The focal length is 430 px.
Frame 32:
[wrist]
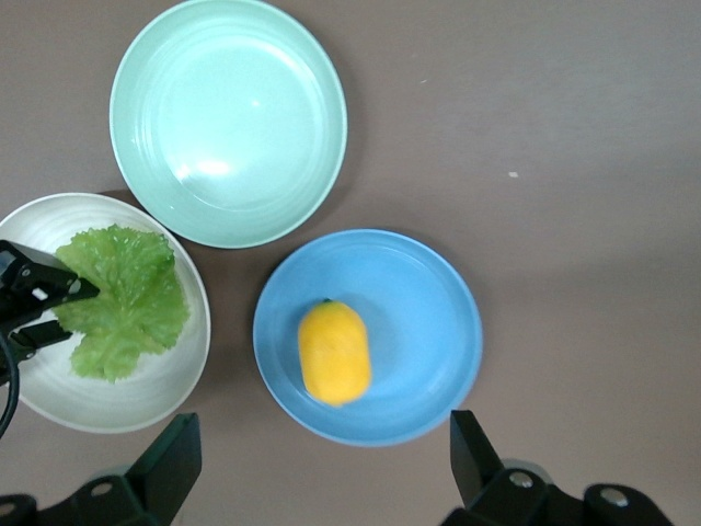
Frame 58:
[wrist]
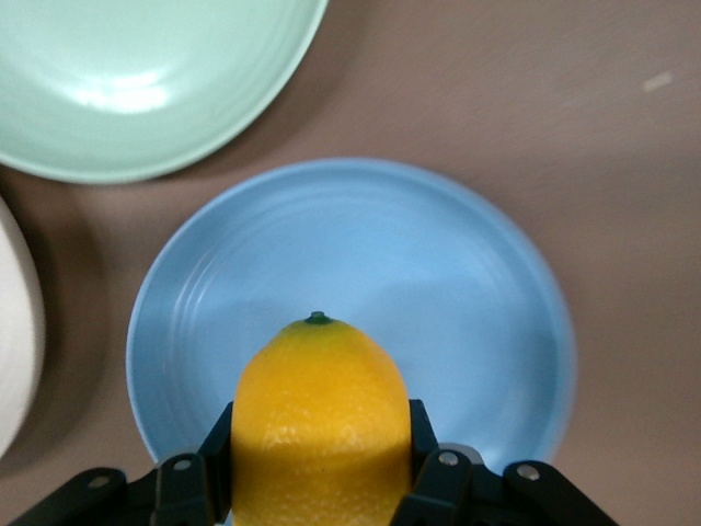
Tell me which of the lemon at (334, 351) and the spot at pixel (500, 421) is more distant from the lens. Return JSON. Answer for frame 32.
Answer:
{"result": "spot at pixel (500, 421)"}
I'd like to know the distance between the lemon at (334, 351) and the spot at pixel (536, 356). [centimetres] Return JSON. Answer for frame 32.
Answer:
{"result_cm": 18.7}
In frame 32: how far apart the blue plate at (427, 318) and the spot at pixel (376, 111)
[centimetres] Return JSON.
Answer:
{"result_cm": 18.1}
